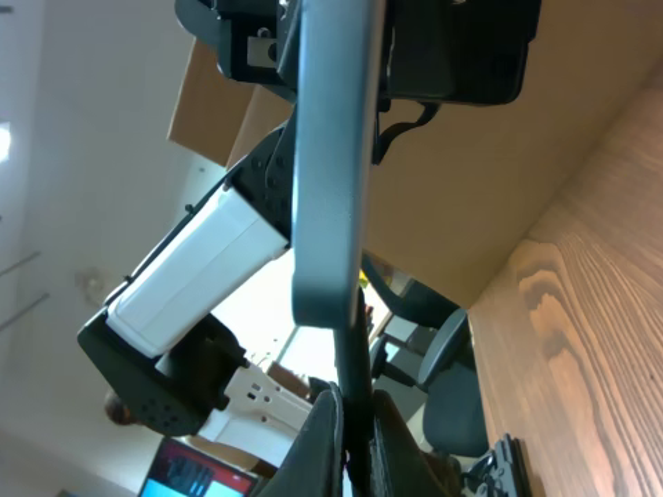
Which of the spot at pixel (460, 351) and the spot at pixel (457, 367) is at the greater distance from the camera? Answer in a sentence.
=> My answer is the spot at pixel (457, 367).
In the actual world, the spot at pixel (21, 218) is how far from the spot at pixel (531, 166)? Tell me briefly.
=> 2.90 metres
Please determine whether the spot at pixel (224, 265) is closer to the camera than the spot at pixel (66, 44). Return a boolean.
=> True
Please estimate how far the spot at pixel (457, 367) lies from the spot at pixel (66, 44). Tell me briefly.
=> 2.42 metres or so.
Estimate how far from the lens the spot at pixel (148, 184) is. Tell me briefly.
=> Roughly 2.62 metres from the viewpoint.
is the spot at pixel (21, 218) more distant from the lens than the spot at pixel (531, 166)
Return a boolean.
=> True
